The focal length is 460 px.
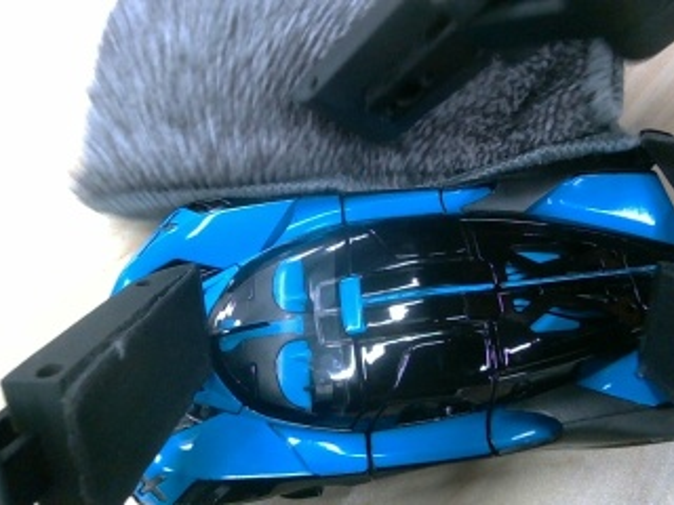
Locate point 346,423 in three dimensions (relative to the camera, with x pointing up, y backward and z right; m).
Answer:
(-0.034, -0.090, 0.002)

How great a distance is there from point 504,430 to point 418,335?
2.6cm

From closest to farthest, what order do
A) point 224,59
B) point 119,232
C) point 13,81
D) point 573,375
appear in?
1. point 573,375
2. point 224,59
3. point 119,232
4. point 13,81

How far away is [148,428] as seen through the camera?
6.9cm

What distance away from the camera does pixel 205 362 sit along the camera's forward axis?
94 mm

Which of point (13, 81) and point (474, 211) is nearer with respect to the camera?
point (474, 211)

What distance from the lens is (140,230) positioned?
139 mm

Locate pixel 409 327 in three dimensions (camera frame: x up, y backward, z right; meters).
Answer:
(-0.014, -0.088, 0.014)

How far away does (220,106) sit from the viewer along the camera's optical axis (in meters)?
0.111

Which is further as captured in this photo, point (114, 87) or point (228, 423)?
point (114, 87)

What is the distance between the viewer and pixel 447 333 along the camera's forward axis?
0.087 meters

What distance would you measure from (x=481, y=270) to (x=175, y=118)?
7.9 centimetres

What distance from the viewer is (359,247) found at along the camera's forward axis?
9.8 centimetres

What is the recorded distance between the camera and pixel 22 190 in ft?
0.484

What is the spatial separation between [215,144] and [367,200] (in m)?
0.039

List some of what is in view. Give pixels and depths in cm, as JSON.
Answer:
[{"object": "toy car", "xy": [407, 316], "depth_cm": 8.8}]

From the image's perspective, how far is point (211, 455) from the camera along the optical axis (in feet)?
0.297

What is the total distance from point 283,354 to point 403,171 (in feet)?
0.171
